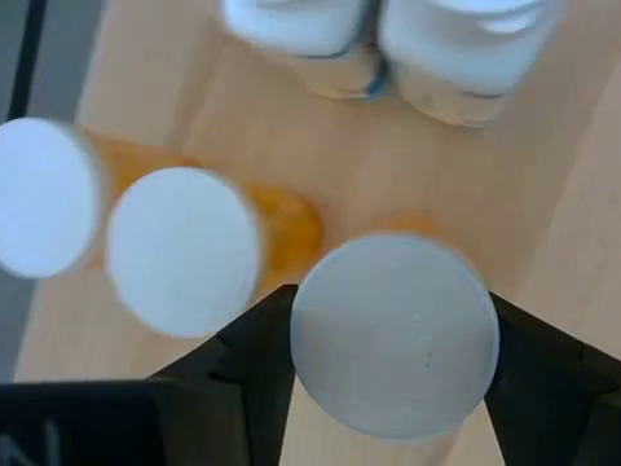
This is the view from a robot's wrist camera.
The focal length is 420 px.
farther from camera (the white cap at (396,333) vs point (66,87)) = point (66,87)
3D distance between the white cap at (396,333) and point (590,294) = 250 mm
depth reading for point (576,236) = 265 mm
